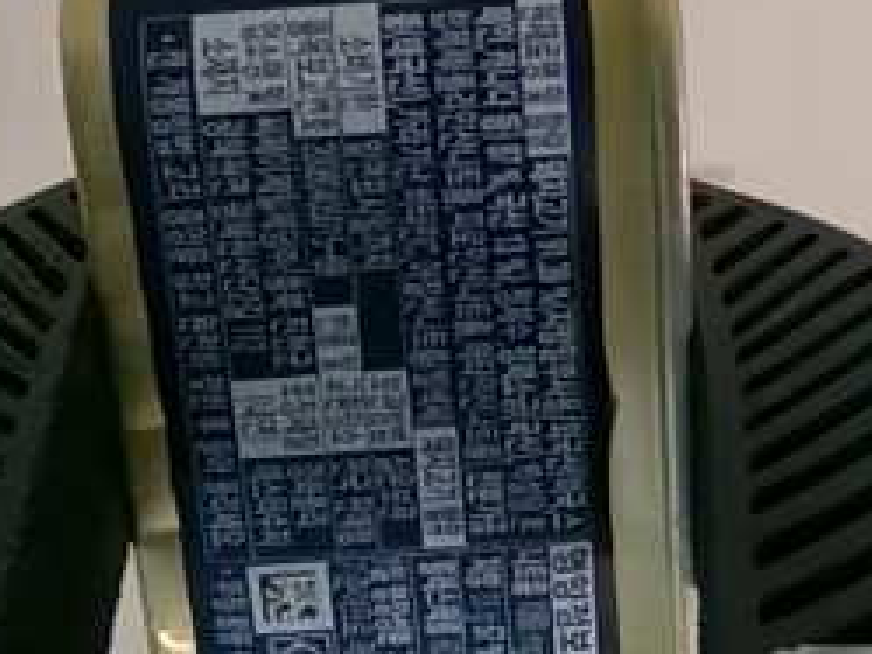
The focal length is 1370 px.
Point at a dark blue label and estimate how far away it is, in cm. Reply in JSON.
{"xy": [411, 316], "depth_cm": 11.2}
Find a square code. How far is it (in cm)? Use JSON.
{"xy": [288, 599], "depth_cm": 11.8}
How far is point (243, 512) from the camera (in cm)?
11.6
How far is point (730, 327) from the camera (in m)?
0.11
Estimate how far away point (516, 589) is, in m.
0.12
